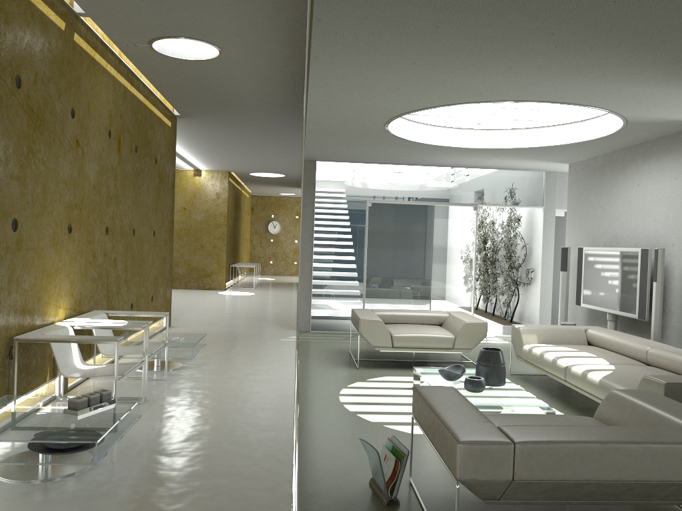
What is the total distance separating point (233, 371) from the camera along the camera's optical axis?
6286mm

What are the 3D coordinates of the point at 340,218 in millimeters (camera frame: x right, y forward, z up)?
(-16, 9334, 584)

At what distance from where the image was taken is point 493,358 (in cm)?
515

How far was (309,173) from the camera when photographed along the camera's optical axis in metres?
9.28

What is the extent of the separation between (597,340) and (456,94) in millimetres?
3019

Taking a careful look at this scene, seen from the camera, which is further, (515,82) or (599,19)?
(515,82)

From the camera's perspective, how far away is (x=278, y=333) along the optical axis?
9.06 metres

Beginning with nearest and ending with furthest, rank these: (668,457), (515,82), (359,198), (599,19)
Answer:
(668,457), (599,19), (515,82), (359,198)

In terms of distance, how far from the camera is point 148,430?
426 cm

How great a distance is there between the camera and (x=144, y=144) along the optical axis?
7495 millimetres

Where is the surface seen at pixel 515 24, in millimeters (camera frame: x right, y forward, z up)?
(1008, 3406, 1335)

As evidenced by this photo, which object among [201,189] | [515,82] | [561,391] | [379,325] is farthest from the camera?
[201,189]

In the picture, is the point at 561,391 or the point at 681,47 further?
the point at 561,391

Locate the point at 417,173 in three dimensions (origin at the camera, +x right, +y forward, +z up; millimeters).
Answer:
(1214, 9402, 1309)

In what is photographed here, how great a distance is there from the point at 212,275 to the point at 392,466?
1356 centimetres

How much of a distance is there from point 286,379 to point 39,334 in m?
2.47

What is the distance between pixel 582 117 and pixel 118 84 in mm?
5221

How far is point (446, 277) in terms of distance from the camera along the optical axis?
9.43 m

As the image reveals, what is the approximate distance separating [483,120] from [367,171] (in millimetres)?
2506

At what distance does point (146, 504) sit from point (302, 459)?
1.05 m

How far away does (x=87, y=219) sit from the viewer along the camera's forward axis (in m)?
5.56

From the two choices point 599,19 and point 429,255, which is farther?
point 429,255

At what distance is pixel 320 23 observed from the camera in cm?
350
